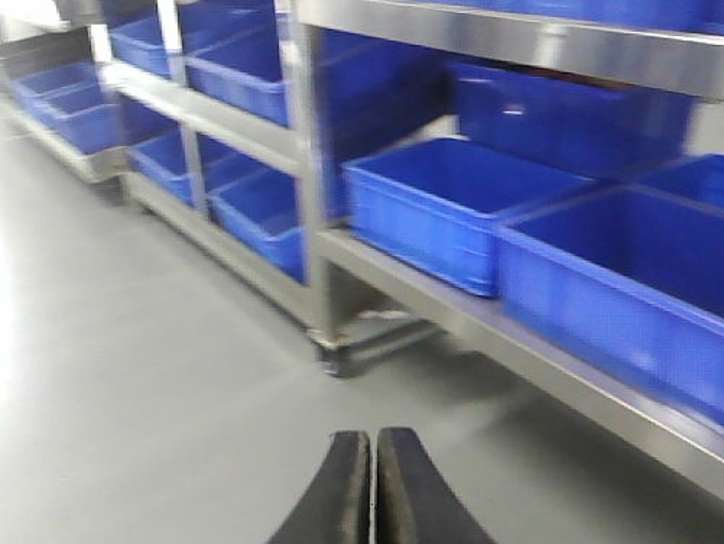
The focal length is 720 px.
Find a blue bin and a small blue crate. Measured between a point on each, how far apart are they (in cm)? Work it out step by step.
Blue bin: at (432, 201), depth ≈ 131.9 cm
Small blue crate: at (593, 130), depth ≈ 138.0 cm
Difference across the image ≈ 34.2 cm
Depth difference = 138.0 − 131.9 = 6.1 cm
Straight-line distance = √(difference across the image² + depth difference²) = √(34.2² + 6.1²) = 34.7 cm
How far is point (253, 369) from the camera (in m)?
1.803
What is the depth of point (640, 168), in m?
1.415
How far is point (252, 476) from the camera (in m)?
1.458
